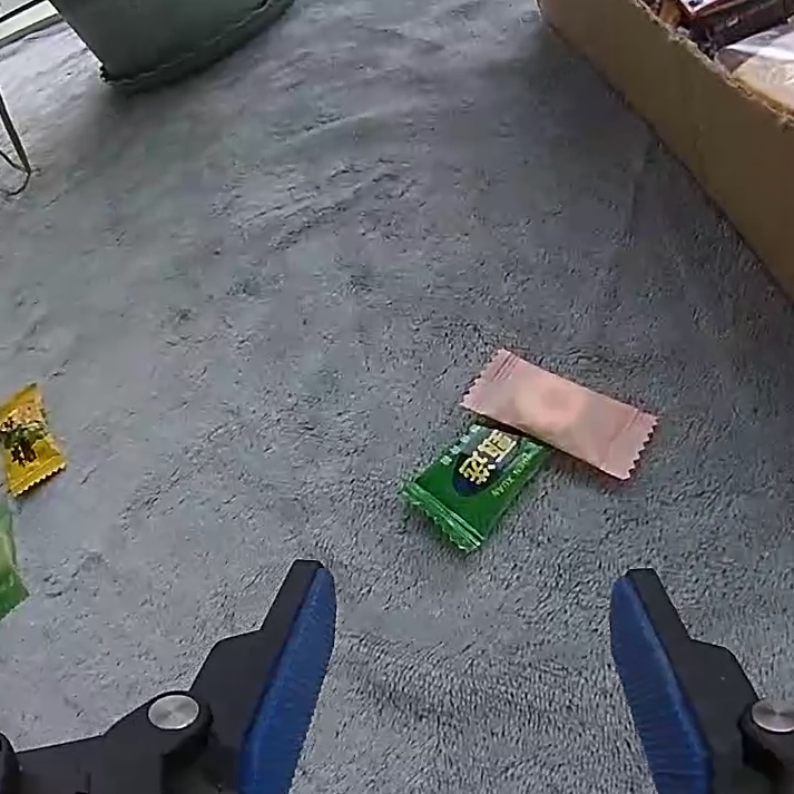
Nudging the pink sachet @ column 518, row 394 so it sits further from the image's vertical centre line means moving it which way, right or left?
Right.
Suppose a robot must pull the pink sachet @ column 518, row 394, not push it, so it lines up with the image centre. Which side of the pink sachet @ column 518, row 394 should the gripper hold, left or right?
Left.
